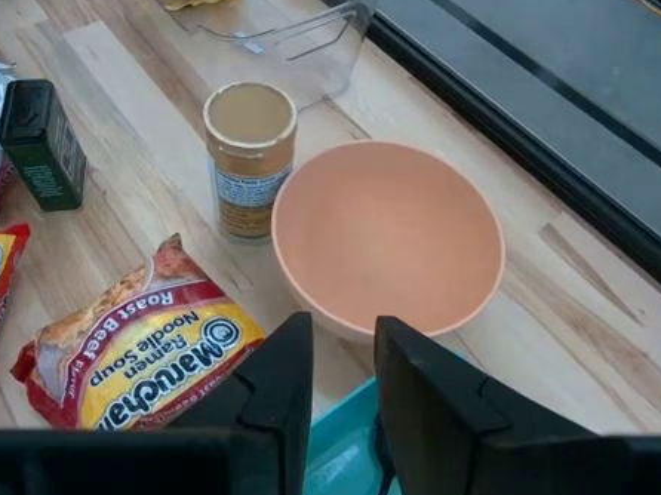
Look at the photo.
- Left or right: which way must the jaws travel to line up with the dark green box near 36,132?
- left
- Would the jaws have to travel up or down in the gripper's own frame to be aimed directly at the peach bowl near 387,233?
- down
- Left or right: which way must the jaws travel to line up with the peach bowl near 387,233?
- right
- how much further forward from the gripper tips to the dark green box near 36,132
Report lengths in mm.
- about 224 mm
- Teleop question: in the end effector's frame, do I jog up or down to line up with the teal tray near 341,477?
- down
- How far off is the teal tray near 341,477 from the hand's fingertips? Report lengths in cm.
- about 21.7 cm
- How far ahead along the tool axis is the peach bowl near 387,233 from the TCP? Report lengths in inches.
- about 10.1 in
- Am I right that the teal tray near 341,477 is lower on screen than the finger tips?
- yes
